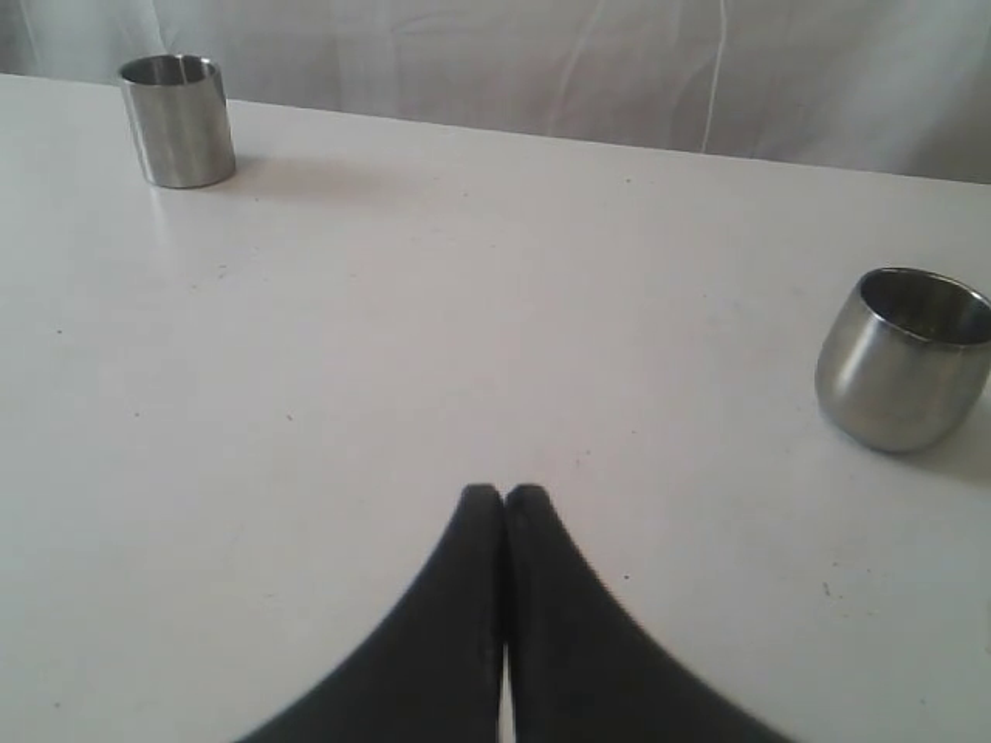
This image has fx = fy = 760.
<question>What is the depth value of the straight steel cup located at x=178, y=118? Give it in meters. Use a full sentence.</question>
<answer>The range from the camera to the straight steel cup located at x=178, y=118 is 0.567 m.</answer>
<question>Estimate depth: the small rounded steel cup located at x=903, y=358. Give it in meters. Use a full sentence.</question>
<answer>In camera coordinates, the small rounded steel cup located at x=903, y=358 has a depth of 0.357 m.</answer>
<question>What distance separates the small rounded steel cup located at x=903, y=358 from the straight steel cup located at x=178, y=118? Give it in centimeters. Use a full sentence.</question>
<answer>In the real scene, the small rounded steel cup located at x=903, y=358 and the straight steel cup located at x=178, y=118 are separated by 50.2 cm, point to point.</answer>
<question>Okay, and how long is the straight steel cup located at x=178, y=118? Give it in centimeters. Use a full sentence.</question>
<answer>At its longest, the straight steel cup located at x=178, y=118 measures roughly 10.9 cm.</answer>
